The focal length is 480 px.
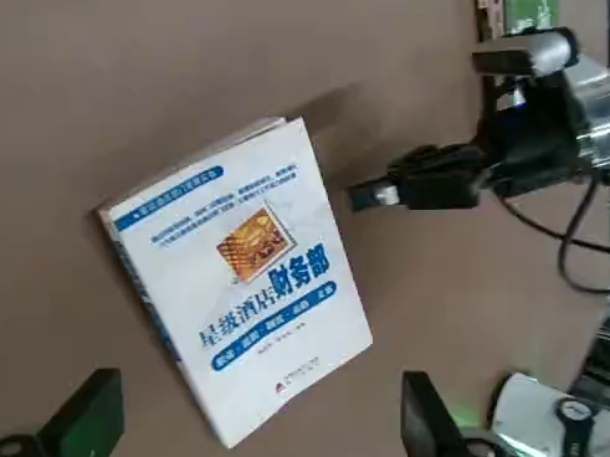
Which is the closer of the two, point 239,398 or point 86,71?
point 86,71

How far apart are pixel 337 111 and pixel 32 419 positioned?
1.236 ft

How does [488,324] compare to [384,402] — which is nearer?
[384,402]

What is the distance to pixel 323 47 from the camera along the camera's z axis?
47.6cm

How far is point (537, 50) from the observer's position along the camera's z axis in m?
0.366

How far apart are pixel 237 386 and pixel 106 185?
20.1cm

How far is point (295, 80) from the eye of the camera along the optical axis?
1.488ft

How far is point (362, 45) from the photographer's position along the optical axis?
20.38 inches

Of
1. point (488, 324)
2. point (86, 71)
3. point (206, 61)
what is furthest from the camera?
point (488, 324)

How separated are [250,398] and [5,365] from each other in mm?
198

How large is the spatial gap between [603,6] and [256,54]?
97.4 cm

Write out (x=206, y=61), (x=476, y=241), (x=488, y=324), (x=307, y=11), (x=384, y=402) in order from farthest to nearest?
(x=488, y=324)
(x=476, y=241)
(x=384, y=402)
(x=307, y=11)
(x=206, y=61)

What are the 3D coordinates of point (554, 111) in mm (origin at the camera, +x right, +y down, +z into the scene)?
(201, -95, 392)

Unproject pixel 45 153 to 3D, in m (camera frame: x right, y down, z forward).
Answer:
(-0.168, -0.049, 0.305)

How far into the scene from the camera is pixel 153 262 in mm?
345

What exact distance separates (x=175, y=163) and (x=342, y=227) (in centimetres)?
21.4

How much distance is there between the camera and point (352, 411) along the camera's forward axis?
22.38 inches

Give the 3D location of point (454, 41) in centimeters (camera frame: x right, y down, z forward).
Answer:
(20.1, -25.3, 65.0)

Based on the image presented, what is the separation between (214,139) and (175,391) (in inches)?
8.27

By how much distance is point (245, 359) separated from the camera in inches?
16.26

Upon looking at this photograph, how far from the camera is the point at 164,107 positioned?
36.2 centimetres

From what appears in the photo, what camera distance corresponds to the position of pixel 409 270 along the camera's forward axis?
0.625 meters
